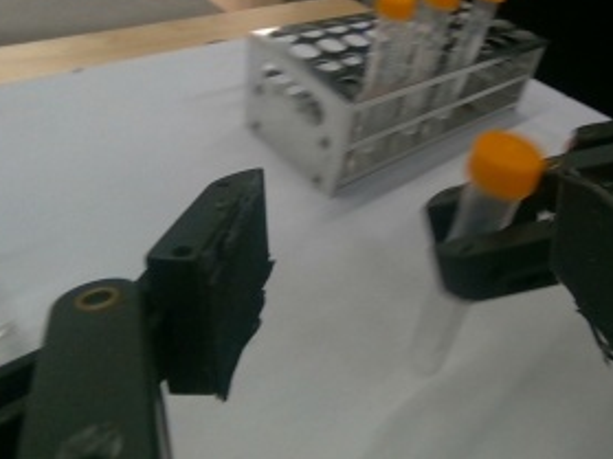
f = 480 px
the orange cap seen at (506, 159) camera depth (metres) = 0.14
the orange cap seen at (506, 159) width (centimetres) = 2
